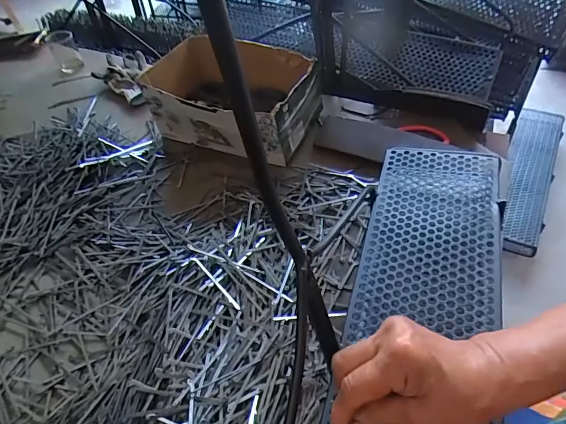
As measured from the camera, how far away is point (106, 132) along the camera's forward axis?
792 millimetres

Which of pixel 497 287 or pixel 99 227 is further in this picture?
pixel 99 227

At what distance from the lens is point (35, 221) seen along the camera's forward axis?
0.652m

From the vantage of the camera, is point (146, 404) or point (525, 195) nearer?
point (146, 404)

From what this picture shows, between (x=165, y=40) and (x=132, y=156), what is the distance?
2.006ft

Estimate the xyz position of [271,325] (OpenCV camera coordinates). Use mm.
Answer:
(-13, 135, 479)

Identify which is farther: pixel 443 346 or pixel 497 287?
pixel 497 287

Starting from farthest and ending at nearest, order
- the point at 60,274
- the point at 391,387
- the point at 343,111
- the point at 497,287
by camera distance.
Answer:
the point at 343,111, the point at 60,274, the point at 497,287, the point at 391,387

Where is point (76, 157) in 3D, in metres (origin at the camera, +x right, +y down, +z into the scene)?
(-0.370, -0.098, 0.727)

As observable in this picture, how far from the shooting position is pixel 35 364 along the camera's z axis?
500 mm

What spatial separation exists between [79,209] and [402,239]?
1.688 feet

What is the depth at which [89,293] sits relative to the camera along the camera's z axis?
56.5 centimetres

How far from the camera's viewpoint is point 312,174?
668mm

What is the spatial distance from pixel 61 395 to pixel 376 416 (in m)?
0.383

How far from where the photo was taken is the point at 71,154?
732 mm

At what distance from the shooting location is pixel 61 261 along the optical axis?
1.985ft

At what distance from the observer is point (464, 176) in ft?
1.680

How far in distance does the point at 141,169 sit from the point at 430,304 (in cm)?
55.1

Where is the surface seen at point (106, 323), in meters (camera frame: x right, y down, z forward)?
(-0.231, 0.146, 0.531)

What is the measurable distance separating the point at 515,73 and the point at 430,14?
0.740 feet

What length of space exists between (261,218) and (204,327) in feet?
0.623

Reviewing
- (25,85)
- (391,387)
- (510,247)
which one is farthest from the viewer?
(510,247)

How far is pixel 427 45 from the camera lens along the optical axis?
0.806 metres
